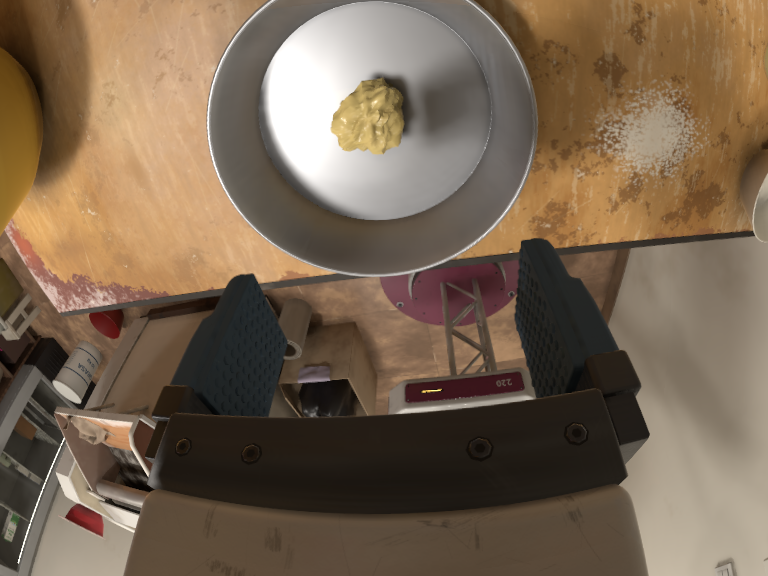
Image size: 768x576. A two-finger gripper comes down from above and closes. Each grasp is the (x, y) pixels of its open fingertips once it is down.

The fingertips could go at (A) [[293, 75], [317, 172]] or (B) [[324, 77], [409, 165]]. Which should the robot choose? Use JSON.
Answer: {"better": "B", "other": "misses"}

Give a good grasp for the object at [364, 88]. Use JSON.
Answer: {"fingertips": [[324, 100], [419, 128]]}

